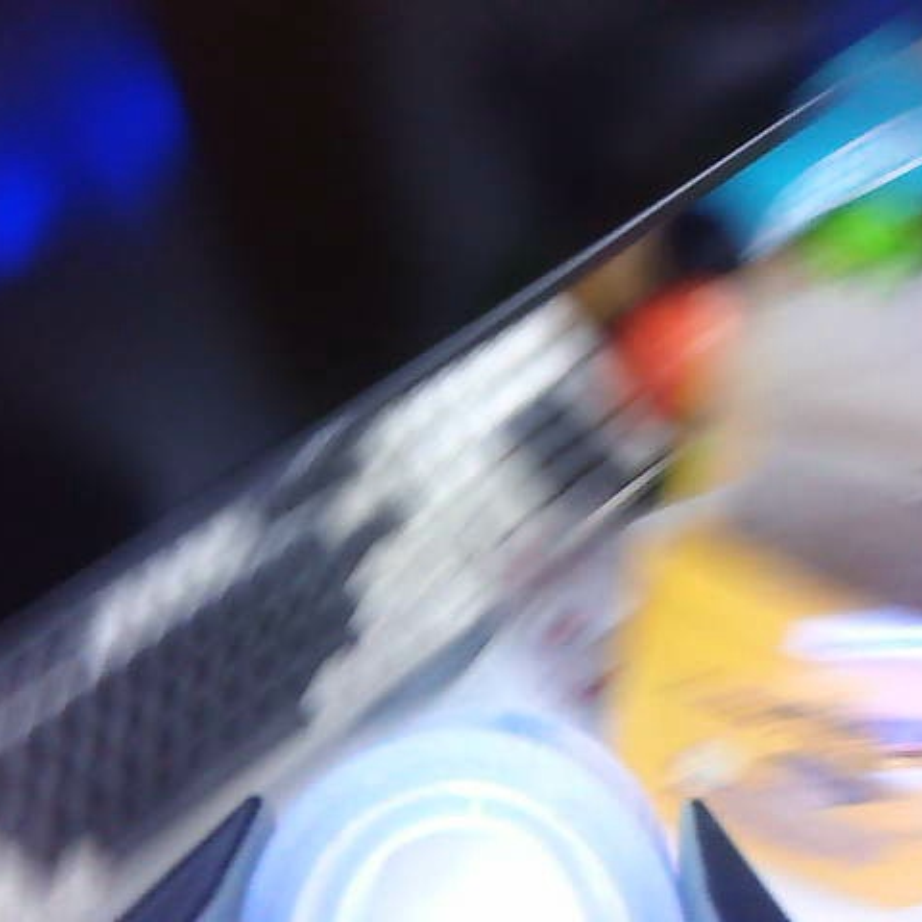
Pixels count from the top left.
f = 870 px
Relative to where the hand is now, is the orange ball at x=667, y=344 left or right?
right

Is the gripper more to the left than the tilted keyboard at x=312, y=617 is? (yes/no)
no

What's the along-axis gap between the gripper tips and the orange ball at x=667, y=344?
about 15.3 inches

How far is it, along the gripper's heading, from the fingertips to the tilted keyboard at x=312, y=617?
about 12.0 inches

